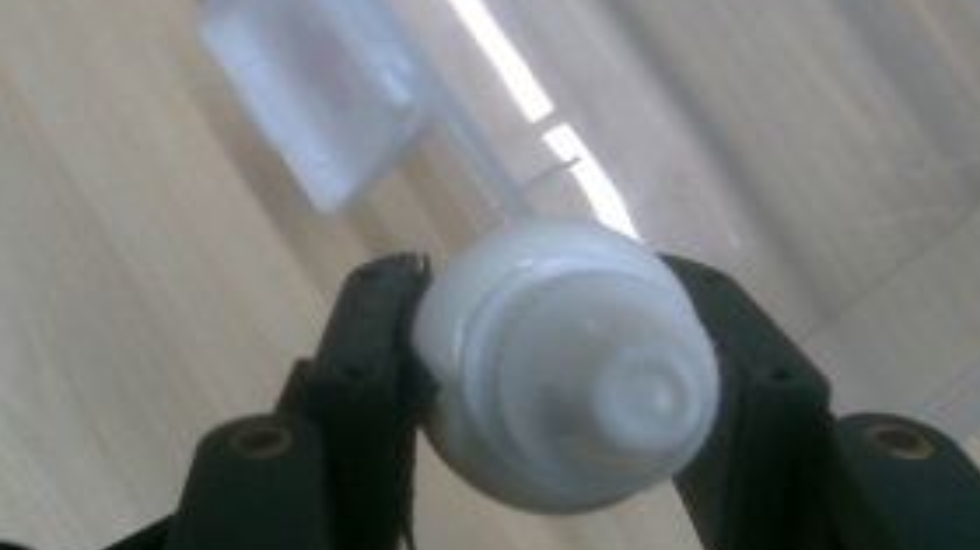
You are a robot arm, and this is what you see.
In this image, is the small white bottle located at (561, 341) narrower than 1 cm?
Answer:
no
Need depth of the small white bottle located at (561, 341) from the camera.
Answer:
7.0 cm
